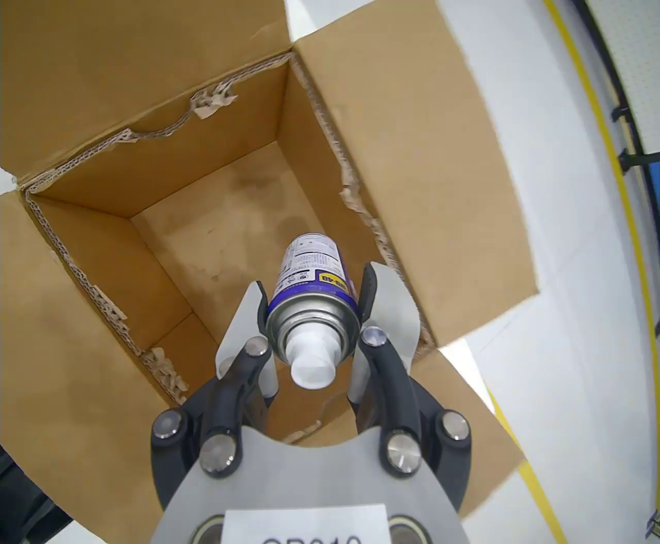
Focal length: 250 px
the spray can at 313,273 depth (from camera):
10.9 cm
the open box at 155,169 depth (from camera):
23.7 cm
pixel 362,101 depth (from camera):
19.4 cm
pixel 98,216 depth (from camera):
24.1 cm
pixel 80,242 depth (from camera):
19.2 cm
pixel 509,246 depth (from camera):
23.0 cm
